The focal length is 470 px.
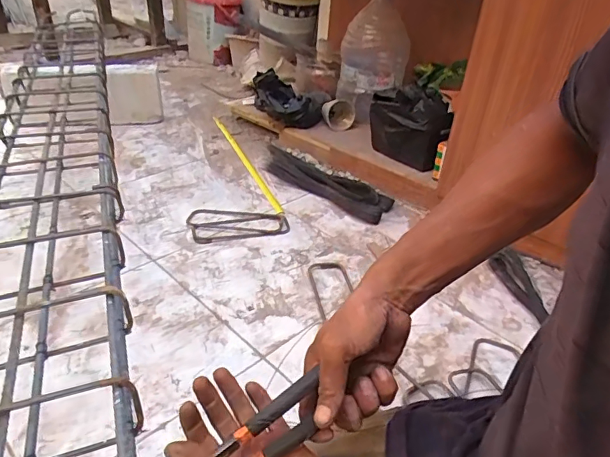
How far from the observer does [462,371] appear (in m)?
0.86

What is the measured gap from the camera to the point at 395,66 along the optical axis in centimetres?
176.8

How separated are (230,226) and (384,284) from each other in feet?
2.88

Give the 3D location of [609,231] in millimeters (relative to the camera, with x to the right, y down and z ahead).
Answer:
(141, 1, 217)

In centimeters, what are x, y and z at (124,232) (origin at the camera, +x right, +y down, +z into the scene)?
(-45.6, 1.0, 118.7)

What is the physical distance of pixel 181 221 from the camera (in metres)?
1.28

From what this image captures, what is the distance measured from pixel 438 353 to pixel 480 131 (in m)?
0.55

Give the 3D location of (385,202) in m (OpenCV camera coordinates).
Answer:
(0.230, -0.076, 1.346)

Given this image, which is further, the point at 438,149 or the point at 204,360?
the point at 438,149

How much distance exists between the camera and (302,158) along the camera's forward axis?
5.374 feet

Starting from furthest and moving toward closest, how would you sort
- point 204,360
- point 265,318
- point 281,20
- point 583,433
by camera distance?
point 281,20, point 265,318, point 204,360, point 583,433

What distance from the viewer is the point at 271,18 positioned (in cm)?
207.8

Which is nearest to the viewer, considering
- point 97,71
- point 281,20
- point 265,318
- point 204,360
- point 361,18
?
point 204,360

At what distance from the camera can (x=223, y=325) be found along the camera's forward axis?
955 millimetres

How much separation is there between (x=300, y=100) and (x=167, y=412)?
1205 mm

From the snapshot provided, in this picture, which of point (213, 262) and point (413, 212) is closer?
point (213, 262)

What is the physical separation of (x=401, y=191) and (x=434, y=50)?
64.8 cm

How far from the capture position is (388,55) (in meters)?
1.73

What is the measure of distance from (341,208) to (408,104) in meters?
0.36

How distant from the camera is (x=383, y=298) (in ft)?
1.39

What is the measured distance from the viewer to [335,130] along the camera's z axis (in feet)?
5.58

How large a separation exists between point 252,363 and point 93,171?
76.8 cm

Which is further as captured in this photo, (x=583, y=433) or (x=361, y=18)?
(x=361, y=18)
